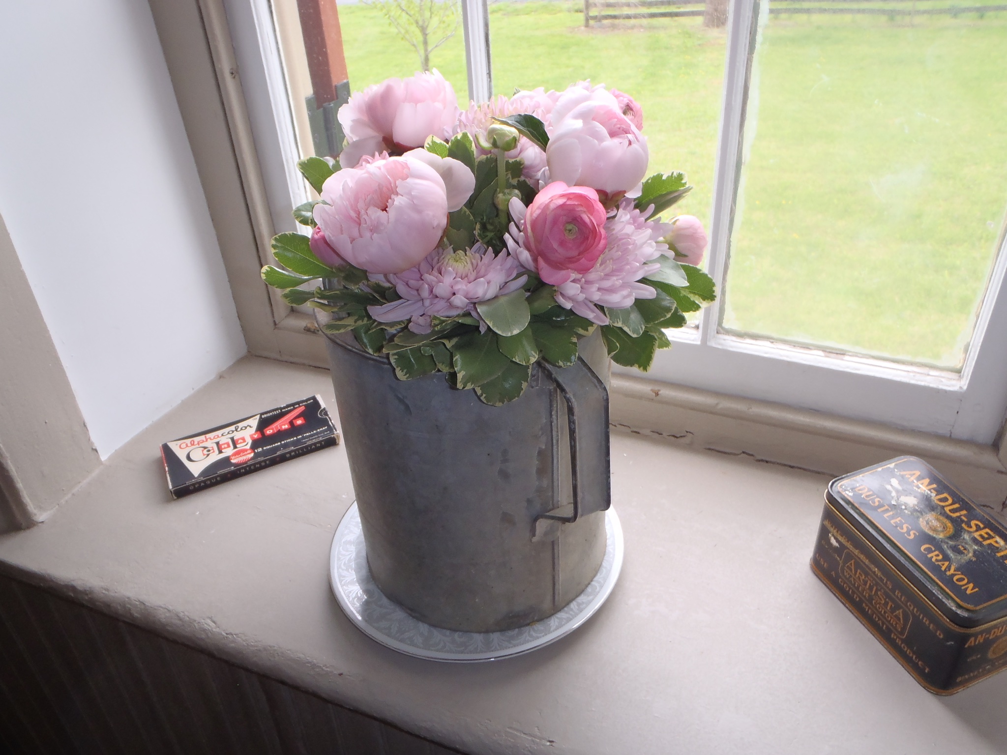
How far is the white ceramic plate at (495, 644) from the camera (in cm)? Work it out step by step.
Edge pixels: (330, 576), (617, 580)
True span ≈ 20.2 cm
Span in pixels = √((617 − 330)² + (580 − 576)²) = 287 px
Focal length ≈ 810 px
Distance = focal length × true span ÷ span in pixels = 810 × 20.2 ÷ 287 = 57.0 cm
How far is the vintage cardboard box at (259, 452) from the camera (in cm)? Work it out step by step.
Edge pixels: (165, 473), (329, 416)
True span ≈ 14.8 cm
Span in pixels = √((329 − 165)² + (473 − 416)²) = 174 px
Distance = focal length × true span ÷ span in pixels = 810 × 14.8 ÷ 174 = 68.9 cm
